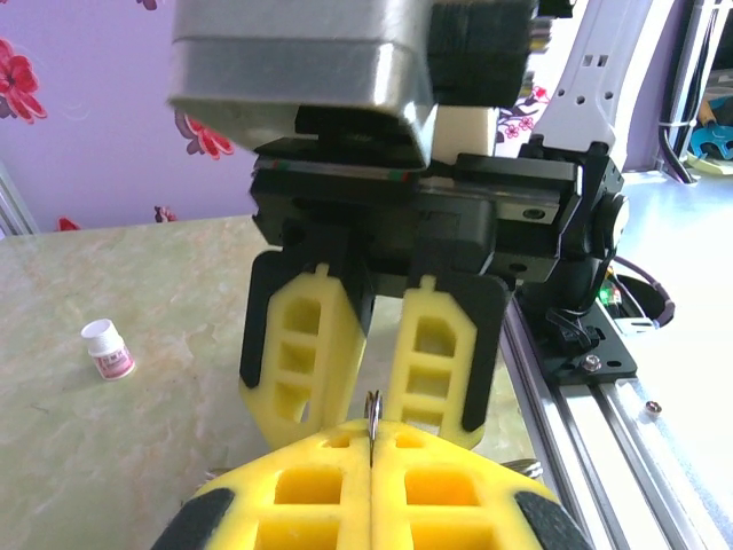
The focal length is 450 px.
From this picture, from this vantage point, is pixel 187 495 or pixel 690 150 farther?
pixel 690 150

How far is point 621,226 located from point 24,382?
0.535m

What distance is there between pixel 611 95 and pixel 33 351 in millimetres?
570

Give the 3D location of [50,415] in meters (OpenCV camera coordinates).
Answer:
(-0.267, 0.119, 0.377)

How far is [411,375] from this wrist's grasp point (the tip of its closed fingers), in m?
0.025

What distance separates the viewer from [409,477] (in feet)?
0.231

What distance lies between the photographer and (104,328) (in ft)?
1.273

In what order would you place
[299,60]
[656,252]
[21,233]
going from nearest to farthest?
[299,60] → [656,252] → [21,233]

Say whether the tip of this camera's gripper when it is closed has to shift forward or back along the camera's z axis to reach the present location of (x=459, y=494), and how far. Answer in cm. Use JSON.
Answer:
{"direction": "back", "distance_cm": 2.4}

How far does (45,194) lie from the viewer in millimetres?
731

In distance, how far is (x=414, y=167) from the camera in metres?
0.124

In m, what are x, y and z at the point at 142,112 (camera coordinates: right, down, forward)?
(-0.329, -0.237, 0.656)

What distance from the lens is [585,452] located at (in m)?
0.300

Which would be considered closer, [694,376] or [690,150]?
[694,376]

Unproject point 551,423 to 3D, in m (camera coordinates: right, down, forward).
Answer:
(0.133, 0.107, 0.322)

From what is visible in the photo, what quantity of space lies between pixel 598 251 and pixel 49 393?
48.2cm

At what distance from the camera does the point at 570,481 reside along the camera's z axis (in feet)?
0.930

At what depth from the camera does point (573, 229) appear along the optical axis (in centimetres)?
33.1

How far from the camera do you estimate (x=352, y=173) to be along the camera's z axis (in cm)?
13.0

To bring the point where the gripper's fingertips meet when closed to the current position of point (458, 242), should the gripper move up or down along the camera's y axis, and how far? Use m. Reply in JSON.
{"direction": "up", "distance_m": 0.038}

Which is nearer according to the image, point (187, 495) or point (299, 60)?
point (299, 60)

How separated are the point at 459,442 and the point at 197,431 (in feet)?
0.955

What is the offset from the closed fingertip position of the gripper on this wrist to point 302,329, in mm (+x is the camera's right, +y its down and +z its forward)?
(-20, -14, 36)

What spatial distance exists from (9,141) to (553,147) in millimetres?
778

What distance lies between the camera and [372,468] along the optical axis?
0.232 feet

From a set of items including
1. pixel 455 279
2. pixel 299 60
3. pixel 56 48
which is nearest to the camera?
pixel 299 60

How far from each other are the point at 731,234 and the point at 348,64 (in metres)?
0.601
